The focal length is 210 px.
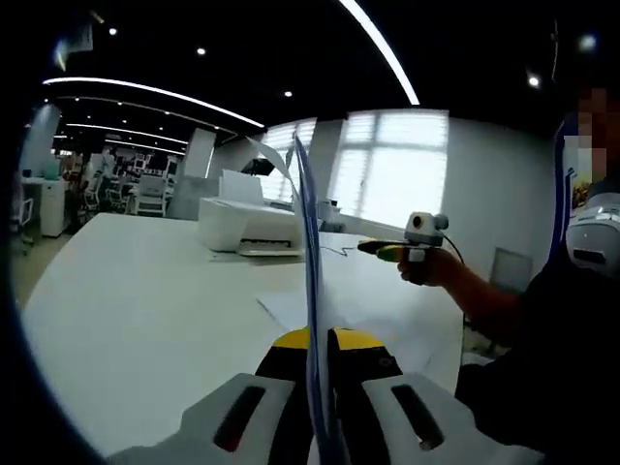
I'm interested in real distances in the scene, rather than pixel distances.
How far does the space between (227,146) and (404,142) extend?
541.3cm

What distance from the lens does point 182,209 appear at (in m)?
1.220

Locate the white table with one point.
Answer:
(136, 320)

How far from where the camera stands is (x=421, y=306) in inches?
18.42

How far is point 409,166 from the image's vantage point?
8.169ft

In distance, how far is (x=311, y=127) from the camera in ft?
11.600

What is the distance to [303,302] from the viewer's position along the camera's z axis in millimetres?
390

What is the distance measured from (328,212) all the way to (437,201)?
4.667ft

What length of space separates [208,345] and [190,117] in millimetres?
5400

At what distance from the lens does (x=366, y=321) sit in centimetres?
35.8

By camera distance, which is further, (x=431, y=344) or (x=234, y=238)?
(x=234, y=238)

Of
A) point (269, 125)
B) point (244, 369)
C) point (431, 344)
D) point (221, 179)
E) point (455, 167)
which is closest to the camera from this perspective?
point (244, 369)

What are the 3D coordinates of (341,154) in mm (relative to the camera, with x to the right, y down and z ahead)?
(286, -1251, 3130)

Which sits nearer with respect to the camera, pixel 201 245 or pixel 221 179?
pixel 201 245

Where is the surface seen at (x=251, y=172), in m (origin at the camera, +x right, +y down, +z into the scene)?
(-1.074, -0.877, 2.813)

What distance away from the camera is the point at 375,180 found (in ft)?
9.115

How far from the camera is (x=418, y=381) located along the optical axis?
0.050m

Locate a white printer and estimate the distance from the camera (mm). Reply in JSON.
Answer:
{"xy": [247, 225], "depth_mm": 575}

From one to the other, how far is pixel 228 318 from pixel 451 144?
114.10 inches
